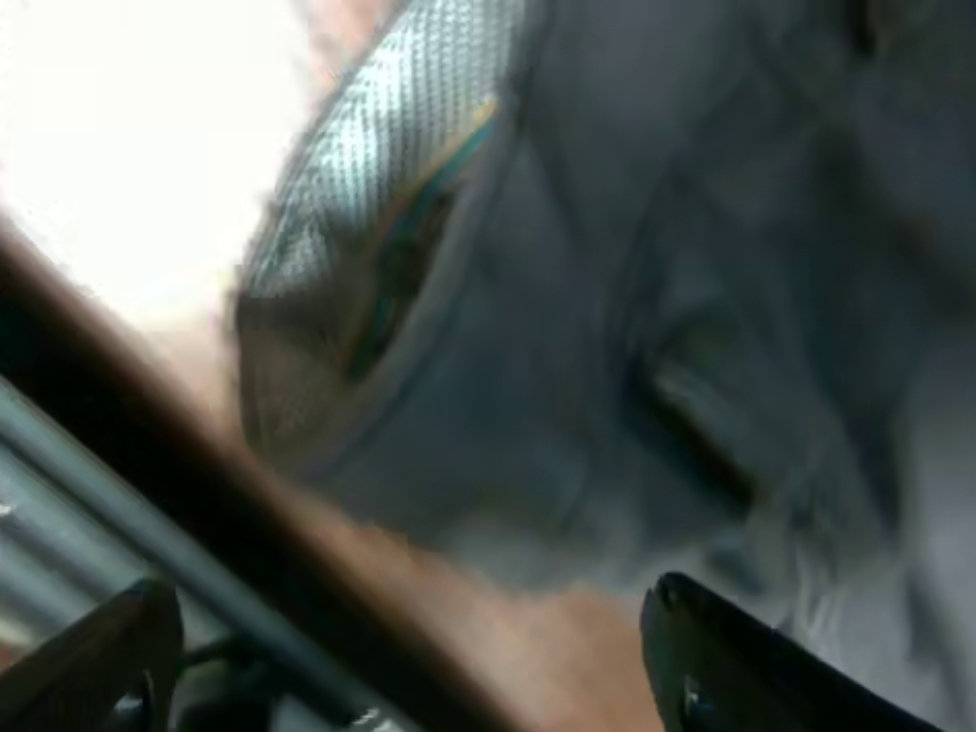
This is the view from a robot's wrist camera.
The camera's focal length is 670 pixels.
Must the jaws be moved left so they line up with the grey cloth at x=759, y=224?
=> No.
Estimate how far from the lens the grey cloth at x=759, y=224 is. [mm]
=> 115 millimetres.
